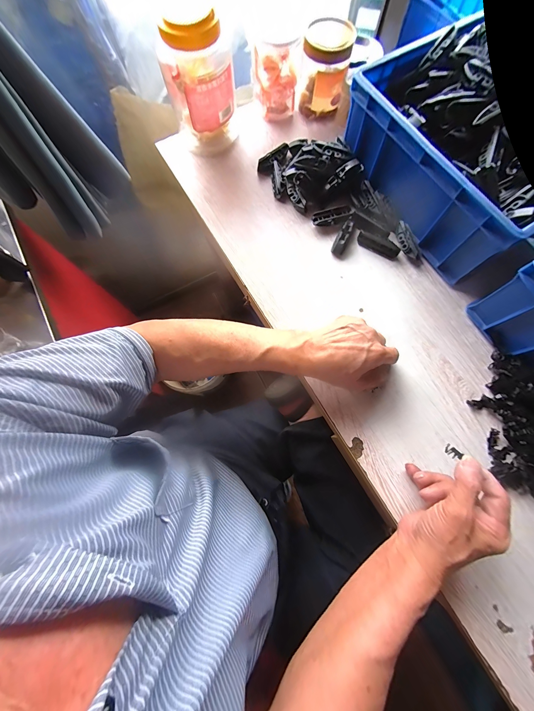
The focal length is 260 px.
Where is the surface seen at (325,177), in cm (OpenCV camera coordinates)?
(9.9, -30.0, 44.2)

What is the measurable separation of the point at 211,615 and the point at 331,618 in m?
0.149

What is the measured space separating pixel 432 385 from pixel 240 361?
28.8 cm

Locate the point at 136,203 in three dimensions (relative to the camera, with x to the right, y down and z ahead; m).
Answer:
(-0.490, -0.571, 0.987)

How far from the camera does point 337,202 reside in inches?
18.17

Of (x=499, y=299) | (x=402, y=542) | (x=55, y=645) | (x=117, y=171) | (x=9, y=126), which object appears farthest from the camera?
(x=117, y=171)

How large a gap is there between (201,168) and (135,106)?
0.432 meters

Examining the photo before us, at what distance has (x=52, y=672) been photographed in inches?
5.42

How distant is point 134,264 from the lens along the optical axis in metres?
1.251

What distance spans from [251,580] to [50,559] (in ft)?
0.642

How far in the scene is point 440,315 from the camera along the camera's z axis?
420 mm

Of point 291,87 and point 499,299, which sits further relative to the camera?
point 291,87

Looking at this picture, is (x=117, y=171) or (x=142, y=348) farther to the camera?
(x=117, y=171)

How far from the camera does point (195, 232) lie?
117.9 cm

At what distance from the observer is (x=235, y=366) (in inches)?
13.56

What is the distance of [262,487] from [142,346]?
1.004ft

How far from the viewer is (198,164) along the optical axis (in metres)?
0.512

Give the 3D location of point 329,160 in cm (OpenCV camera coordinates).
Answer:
(10.4, -32.5, 43.7)

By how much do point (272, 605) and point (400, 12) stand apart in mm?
1212

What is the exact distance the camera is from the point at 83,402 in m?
0.251

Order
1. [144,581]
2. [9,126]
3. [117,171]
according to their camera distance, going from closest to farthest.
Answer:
1. [144,581]
2. [9,126]
3. [117,171]

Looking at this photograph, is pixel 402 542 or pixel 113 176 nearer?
pixel 402 542

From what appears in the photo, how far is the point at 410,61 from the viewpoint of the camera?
40.1cm
